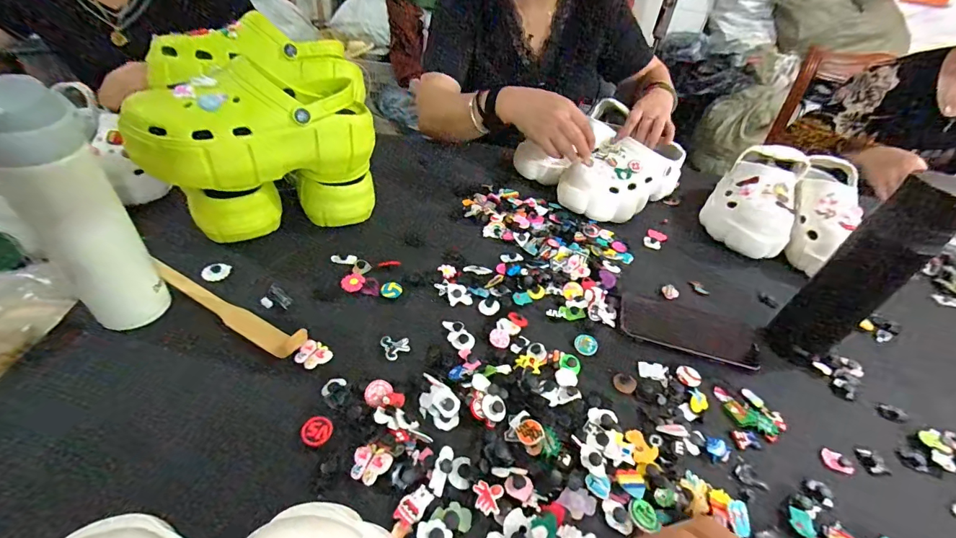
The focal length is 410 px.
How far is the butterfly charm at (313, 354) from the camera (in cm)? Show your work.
Edge pixels: (323, 344), (304, 368)
True span across the view ≈ 3.2 cm
Span in the image = sqrt((323 - 304)^2 + (368 - 344)^2) = 31 px
Depth = focal length * true span / span in the image = 410 * 3.2 / 31 = 42.3 cm
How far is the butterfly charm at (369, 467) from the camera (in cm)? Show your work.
Edge pixels: (383, 446), (364, 485)
True span across the view ≈ 3.6 cm
Span in the image = sqrt((383 - 364)^2 + (485 - 446)^2) = 43 px
Depth = focal length * true span / span in the image = 410 * 3.6 / 43 = 34.3 cm
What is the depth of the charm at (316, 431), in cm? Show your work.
Edge pixels: (299, 431), (333, 431)
True span across the view ≈ 3.0 cm
Span in the image = 333 - 299 = 34 px
Depth = focal length * true span / span in the image = 410 * 3.0 / 34 = 36.2 cm
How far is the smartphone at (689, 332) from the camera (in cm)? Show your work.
Edge pixels: (618, 312), (760, 350)
True span across the view ≈ 18.8 cm
Span in the image = sqrt((760 - 618)^2 + (350 - 312)^2) = 147 px
Depth = focal length * true span / span in the image = 410 * 18.8 / 147 = 52.4 cm
